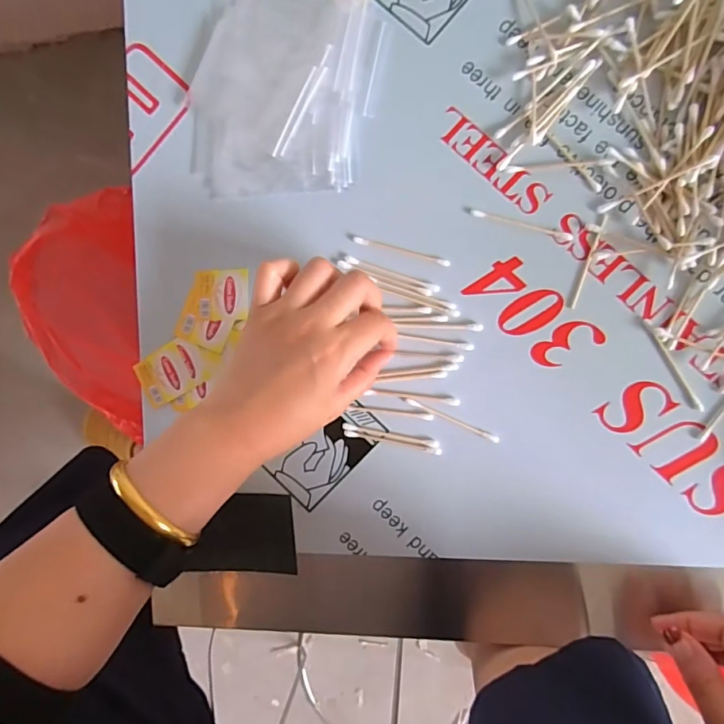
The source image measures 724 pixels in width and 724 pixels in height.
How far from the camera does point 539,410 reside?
0.348m

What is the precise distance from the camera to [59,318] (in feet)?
2.067

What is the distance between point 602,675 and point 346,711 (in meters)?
0.764

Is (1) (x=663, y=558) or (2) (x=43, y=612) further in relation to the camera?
(1) (x=663, y=558)

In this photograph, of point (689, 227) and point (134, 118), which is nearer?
point (689, 227)

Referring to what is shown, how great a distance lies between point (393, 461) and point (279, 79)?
0.296 metres

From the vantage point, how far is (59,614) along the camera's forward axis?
0.237 meters

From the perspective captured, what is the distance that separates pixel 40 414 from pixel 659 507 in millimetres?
1065

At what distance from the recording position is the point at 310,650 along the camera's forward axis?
85.6 centimetres

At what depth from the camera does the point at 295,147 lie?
359 millimetres

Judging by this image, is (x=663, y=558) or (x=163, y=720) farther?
(x=163, y=720)

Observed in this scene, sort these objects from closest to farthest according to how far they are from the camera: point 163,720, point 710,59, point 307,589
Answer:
point 710,59, point 163,720, point 307,589

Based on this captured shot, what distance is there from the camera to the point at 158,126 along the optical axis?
0.384 m

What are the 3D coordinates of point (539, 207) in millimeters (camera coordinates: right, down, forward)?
(126, -110, 344)

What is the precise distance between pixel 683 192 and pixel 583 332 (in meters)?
0.108

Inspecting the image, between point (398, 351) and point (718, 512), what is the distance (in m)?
0.247

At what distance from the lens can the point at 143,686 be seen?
0.441 m

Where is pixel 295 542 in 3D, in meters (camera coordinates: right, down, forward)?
(-0.052, 0.140, 0.377)

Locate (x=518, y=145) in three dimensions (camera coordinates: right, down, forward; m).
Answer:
(0.109, -0.152, 0.340)

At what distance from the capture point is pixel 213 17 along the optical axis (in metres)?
0.373

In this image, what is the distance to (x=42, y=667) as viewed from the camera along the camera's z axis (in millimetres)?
230

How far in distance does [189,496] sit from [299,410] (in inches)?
3.12

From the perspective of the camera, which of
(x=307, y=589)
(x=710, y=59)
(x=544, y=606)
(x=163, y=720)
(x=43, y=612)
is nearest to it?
(x=43, y=612)
